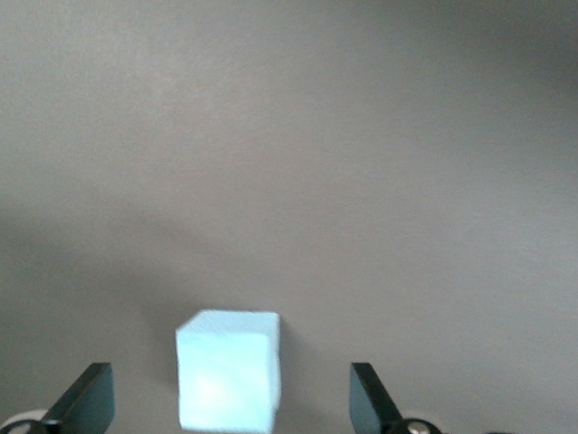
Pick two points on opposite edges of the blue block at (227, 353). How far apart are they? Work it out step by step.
True size ≈ 8.4 cm
Edge pixels: (227, 311), (227, 432)
Apparent size = 432 - 311 = 121 px
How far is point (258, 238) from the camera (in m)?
0.302
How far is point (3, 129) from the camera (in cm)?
32.6
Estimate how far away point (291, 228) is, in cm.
29.8
